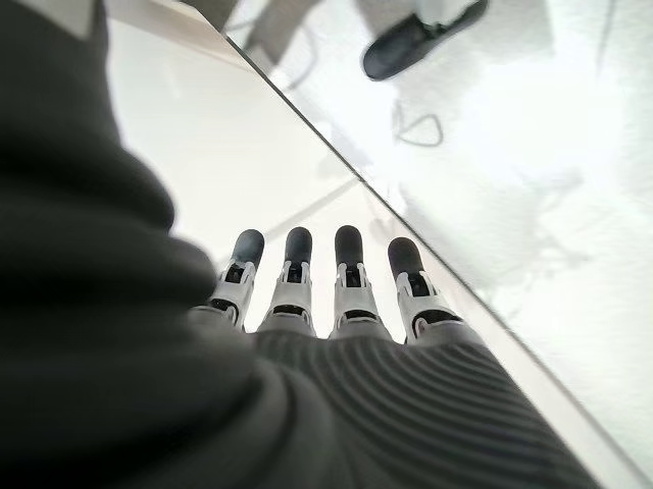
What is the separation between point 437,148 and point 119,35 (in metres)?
0.466

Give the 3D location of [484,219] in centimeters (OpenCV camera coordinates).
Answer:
(29.2, -1.0, 53.3)

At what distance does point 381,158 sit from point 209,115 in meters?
0.310

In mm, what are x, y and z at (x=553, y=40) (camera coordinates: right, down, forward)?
(347, -261, 463)

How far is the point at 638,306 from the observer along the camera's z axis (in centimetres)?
48.8

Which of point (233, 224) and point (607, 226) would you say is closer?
point (233, 224)

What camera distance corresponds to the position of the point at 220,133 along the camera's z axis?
0.370 meters

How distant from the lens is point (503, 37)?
1.573 feet

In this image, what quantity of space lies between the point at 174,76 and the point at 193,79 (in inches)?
1.28

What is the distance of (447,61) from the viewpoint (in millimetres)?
506

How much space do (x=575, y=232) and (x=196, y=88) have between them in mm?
582

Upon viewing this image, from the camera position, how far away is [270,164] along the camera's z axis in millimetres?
395

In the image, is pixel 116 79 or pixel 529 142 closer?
pixel 116 79

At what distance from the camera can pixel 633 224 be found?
47.4 centimetres

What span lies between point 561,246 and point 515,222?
2.81 inches

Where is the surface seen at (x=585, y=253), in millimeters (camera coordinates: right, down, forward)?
(421, 41, 498)

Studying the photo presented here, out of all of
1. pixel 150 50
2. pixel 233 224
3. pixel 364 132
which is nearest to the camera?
pixel 233 224

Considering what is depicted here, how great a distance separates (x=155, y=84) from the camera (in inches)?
13.91

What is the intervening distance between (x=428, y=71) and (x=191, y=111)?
0.375m

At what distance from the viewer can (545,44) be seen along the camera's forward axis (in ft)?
1.531

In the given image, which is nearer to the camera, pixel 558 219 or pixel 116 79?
pixel 116 79

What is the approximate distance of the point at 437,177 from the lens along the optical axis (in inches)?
21.26

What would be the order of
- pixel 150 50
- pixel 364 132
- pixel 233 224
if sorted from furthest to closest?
pixel 364 132, pixel 150 50, pixel 233 224
